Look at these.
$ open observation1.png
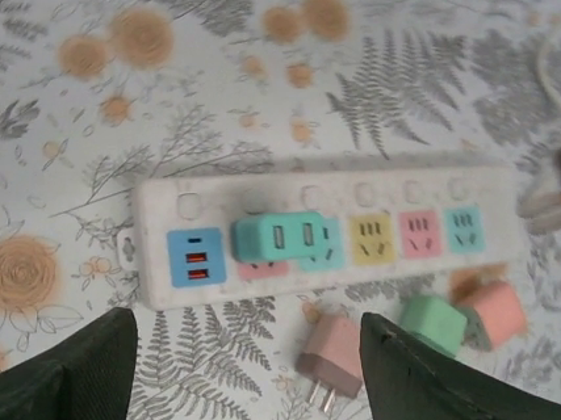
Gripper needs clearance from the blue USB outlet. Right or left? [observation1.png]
Left
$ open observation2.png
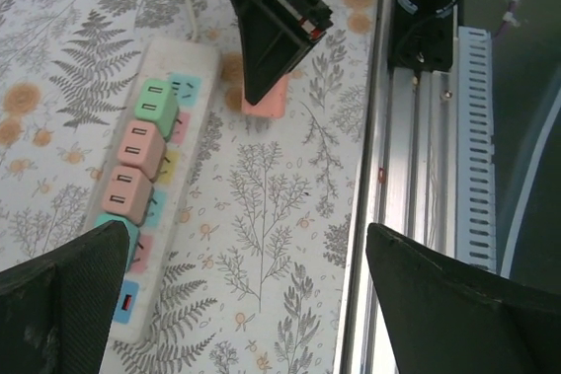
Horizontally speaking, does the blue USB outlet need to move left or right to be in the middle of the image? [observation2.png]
Right
